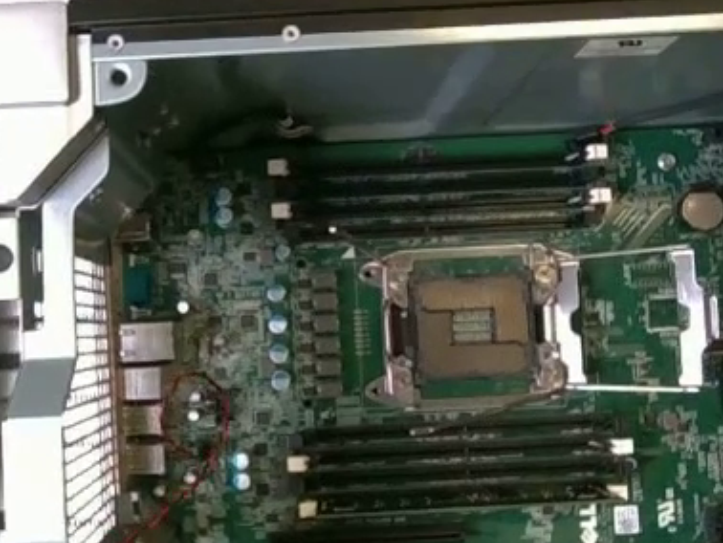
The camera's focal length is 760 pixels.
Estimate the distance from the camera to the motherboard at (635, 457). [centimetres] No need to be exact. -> 37
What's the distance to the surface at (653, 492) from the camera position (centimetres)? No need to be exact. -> 36
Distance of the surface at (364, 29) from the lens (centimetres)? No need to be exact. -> 21
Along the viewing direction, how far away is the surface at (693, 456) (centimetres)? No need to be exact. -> 37
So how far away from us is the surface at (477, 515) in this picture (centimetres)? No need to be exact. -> 36
